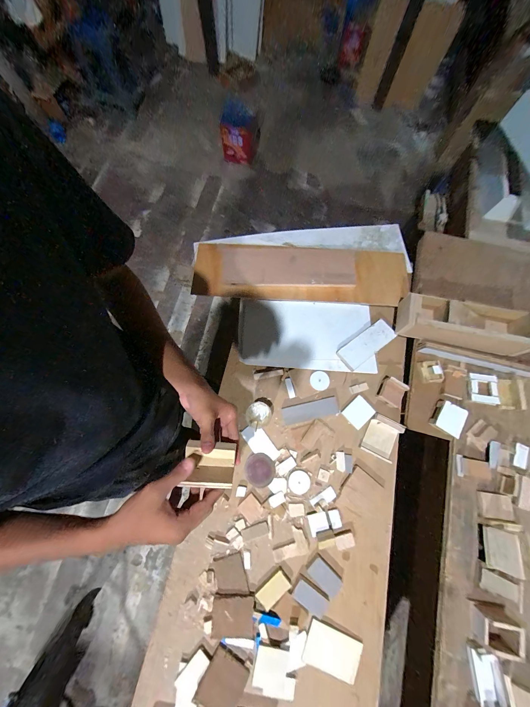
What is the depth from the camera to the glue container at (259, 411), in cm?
65.6
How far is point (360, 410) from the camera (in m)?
0.67
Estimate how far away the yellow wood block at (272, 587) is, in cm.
56.0
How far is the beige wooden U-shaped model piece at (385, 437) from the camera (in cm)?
64.7
